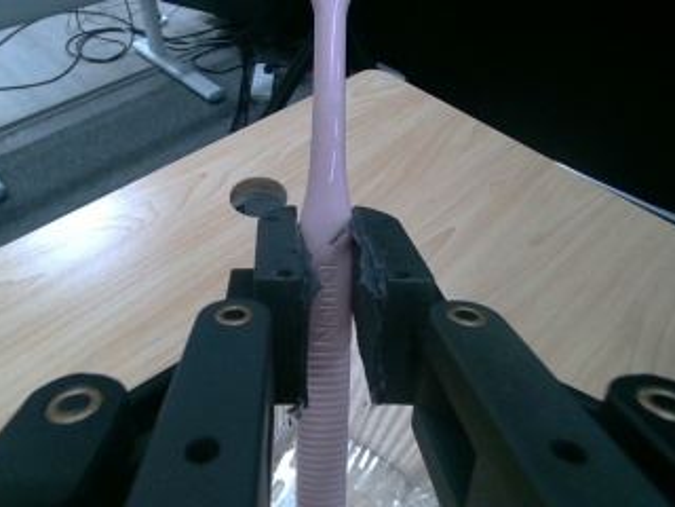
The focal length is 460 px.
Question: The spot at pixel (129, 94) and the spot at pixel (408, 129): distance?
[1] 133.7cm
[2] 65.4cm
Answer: [1]

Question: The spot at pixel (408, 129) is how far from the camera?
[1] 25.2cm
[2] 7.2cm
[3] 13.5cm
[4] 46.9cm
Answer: [4]

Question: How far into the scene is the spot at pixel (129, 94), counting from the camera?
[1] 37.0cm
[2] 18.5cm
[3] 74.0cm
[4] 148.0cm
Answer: [4]

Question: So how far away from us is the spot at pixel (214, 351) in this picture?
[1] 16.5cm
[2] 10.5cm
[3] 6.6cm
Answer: [3]

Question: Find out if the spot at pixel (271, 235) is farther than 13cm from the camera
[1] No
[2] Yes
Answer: [1]

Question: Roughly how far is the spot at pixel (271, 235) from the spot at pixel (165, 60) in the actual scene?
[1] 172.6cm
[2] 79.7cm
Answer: [1]

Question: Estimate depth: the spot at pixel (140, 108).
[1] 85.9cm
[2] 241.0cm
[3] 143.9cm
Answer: [3]

